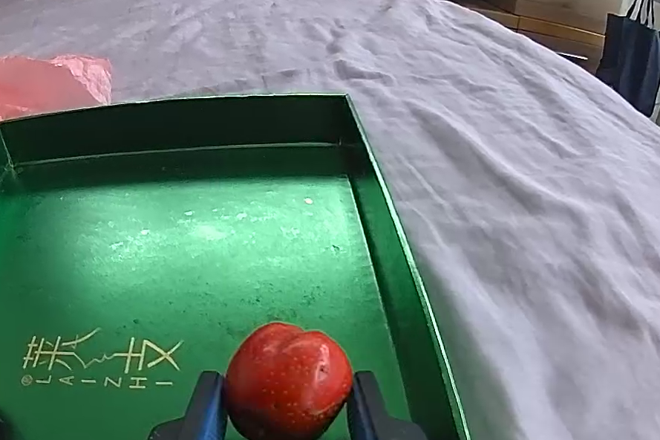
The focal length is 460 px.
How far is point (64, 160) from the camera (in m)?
0.26
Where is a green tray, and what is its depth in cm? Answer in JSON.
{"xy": [99, 258], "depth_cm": 19.4}
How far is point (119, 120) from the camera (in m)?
0.25
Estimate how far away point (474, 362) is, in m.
0.14
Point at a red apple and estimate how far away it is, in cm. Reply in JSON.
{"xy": [289, 378], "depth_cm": 10.6}
